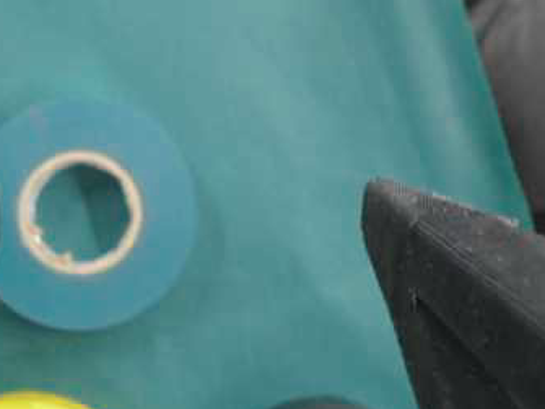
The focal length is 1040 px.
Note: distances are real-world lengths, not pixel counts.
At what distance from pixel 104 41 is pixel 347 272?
10.9 cm

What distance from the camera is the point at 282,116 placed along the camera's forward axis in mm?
340

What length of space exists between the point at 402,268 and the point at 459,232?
1.6 cm

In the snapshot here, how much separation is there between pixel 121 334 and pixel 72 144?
2.49 inches

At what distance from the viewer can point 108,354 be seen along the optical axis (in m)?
0.33

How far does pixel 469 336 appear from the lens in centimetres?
12.9

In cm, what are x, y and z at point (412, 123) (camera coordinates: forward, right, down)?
(34.6, 4.6, -2.7)

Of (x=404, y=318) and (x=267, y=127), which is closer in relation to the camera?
(x=404, y=318)

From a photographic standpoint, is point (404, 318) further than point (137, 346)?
No

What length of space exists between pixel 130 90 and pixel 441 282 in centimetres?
21.4

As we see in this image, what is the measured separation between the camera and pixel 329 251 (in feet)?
1.12

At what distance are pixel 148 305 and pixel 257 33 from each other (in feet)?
0.32

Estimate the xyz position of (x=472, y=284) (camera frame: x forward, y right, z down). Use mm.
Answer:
(125, 23, 9)

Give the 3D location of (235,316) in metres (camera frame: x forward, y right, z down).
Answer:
(0.337, -0.012, 0.036)

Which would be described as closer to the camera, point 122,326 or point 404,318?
point 404,318

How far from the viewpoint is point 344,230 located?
343 mm

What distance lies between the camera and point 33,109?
315 millimetres

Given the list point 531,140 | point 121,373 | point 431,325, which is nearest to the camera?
point 431,325

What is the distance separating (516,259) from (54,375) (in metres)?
0.23

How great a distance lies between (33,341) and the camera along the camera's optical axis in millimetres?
327

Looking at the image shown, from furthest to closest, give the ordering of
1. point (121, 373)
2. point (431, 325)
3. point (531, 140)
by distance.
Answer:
point (531, 140) → point (121, 373) → point (431, 325)

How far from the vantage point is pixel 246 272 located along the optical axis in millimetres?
337

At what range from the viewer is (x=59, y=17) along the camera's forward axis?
0.33 meters
